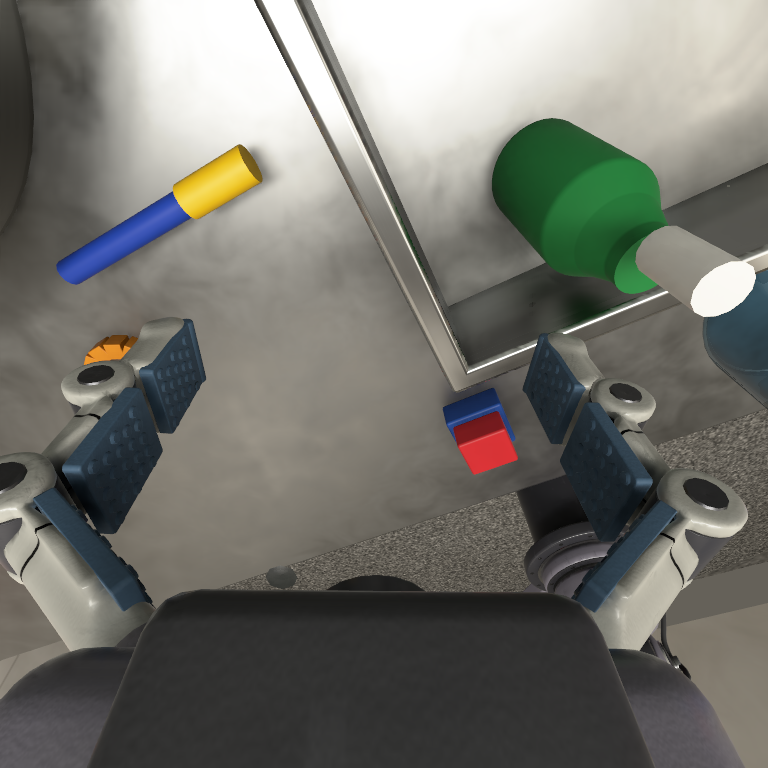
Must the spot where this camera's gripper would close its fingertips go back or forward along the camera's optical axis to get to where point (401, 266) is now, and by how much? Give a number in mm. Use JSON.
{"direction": "forward", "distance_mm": 128}

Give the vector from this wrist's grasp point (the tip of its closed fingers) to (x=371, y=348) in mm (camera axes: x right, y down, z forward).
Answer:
(-7, -25, 282)

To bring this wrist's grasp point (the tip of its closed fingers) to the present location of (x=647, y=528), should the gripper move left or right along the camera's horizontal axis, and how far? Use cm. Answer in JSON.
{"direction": "right", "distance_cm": 5.3}

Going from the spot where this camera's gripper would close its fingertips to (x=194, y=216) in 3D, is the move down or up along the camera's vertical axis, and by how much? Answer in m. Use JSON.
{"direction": "up", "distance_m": 0.108}

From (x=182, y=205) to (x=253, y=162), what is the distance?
57 millimetres

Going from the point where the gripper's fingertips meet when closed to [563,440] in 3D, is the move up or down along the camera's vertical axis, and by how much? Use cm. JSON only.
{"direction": "down", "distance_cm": 2.6}

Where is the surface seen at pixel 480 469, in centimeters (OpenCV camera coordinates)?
(10.0, 8.9, 44.7)

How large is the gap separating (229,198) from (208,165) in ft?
0.075

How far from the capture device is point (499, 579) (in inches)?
94.95

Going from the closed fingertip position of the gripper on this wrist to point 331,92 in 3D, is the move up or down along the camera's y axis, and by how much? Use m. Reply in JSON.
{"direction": "up", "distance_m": 0.134}

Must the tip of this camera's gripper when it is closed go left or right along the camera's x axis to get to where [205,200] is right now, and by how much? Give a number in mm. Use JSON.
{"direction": "left", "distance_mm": 117}

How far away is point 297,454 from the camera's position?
19.92 inches

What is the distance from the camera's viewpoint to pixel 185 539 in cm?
59.7

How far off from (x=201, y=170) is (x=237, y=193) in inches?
1.01

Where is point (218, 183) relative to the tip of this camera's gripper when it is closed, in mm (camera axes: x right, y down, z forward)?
(-106, -124, 147)

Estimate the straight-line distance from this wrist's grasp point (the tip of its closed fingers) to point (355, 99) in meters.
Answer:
0.243

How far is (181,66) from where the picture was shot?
28.3 centimetres

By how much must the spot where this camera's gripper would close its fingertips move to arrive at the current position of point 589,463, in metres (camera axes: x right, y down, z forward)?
(0.055, 0.029, -0.034)

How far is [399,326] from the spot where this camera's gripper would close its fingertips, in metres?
0.273

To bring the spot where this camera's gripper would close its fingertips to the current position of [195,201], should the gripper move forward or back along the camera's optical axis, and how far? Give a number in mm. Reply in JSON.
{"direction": "forward", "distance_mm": 154}
